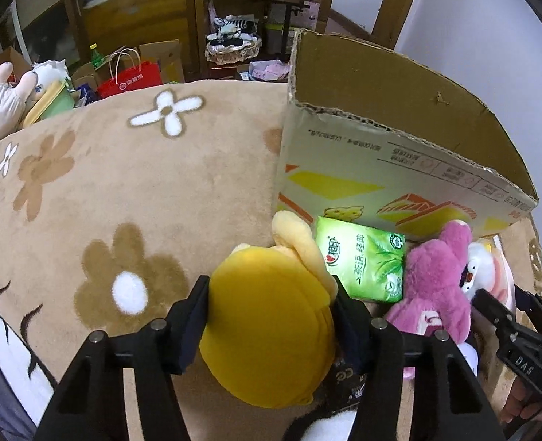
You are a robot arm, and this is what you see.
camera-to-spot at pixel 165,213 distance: 0.18 m
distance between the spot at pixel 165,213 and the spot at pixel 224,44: 1.03 m
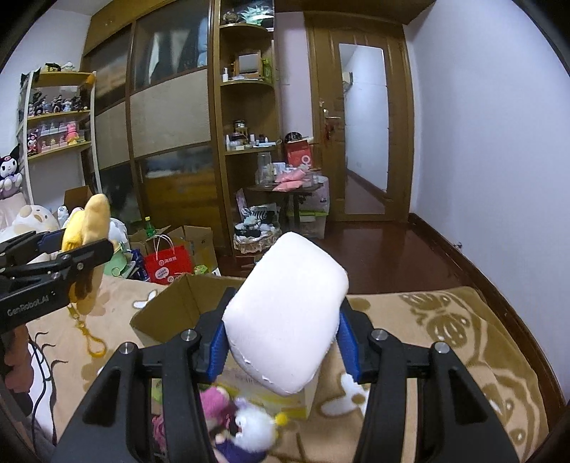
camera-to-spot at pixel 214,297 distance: 0.35 m
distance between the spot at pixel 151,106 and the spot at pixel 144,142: 0.26 m
